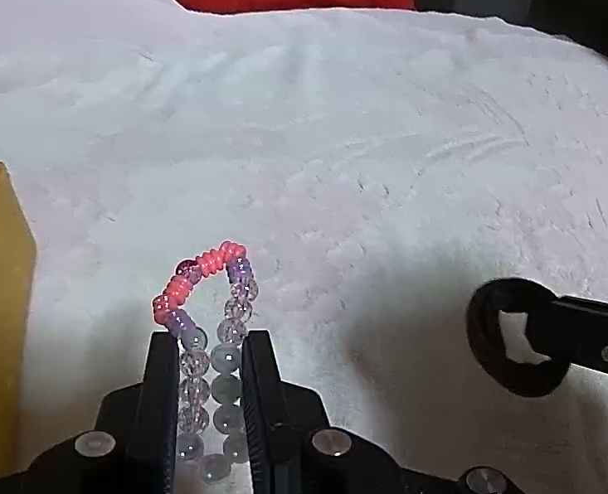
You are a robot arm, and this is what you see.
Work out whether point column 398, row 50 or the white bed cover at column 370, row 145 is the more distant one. Point column 398, row 50.
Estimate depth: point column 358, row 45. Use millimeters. 533 millimeters.
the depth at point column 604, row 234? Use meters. 0.320 meters.
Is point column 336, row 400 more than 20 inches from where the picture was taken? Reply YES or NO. NO.
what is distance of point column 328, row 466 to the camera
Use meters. 0.077 meters.
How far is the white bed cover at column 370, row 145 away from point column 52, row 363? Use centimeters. 26.2 centimeters.
